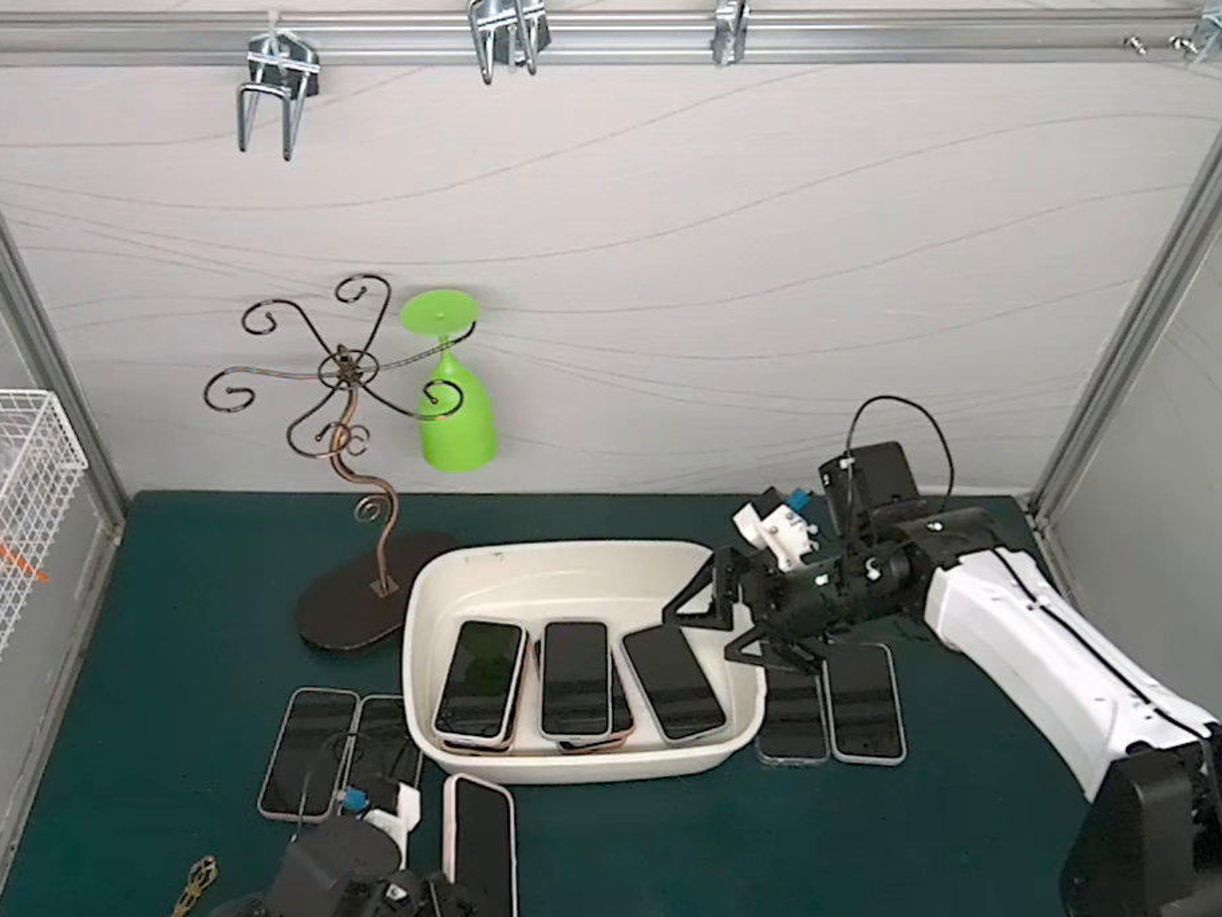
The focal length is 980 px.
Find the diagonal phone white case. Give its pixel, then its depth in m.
(865, 718), 1.023 m
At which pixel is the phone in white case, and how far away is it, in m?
(780, 738), 1.012 m
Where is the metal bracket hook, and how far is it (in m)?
(1219, 11), 0.781 m
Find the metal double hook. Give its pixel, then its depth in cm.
(276, 59), 79.9 cm
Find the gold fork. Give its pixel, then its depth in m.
(206, 873), 0.928 m
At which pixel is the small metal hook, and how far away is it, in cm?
(730, 28), 80.5 cm
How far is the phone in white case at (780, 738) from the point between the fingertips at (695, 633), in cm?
21.0
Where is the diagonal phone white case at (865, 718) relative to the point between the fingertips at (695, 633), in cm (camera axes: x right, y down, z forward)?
20.0, 9.4, 15.0
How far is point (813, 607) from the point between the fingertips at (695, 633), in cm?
13.2
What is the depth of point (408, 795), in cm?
75.0
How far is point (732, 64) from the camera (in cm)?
80.5
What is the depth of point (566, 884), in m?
0.915
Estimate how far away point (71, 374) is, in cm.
109.9
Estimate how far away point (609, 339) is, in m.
1.097
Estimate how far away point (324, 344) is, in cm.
93.4
